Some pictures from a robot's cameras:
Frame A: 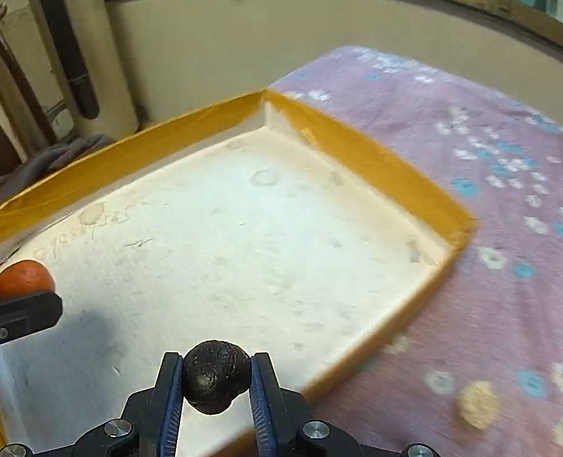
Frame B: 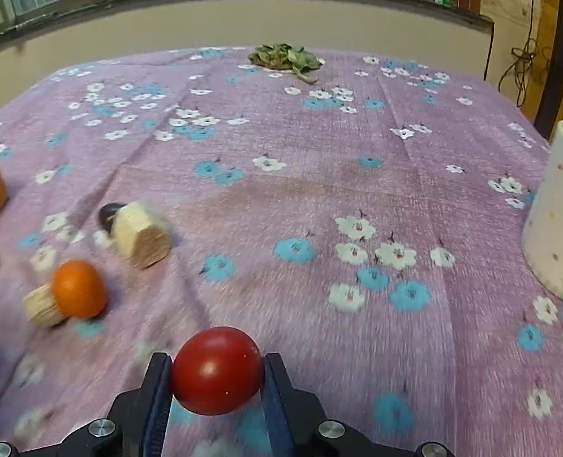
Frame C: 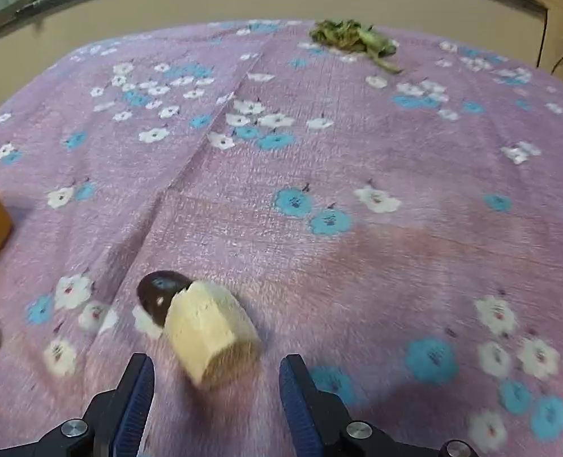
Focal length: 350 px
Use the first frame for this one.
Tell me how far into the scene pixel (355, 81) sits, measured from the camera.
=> 452 mm
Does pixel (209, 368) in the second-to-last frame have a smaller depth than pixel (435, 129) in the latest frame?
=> yes
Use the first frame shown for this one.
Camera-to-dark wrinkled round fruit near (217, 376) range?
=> 101 mm
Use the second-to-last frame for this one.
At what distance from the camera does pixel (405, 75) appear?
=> 503 mm
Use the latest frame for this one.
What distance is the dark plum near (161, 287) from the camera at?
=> 139 mm
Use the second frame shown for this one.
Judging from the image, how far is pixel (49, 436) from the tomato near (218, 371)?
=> 110 mm
